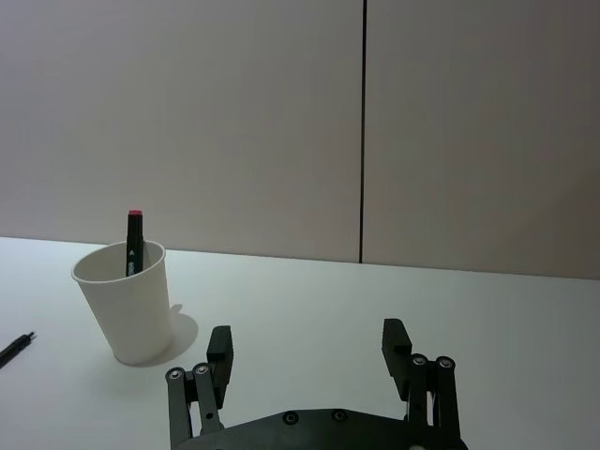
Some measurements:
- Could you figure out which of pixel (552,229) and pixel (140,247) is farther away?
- Pixel (552,229)
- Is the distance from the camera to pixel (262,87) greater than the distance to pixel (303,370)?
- Yes
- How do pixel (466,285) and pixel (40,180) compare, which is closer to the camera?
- Pixel (466,285)
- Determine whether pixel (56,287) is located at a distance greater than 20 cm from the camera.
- Yes
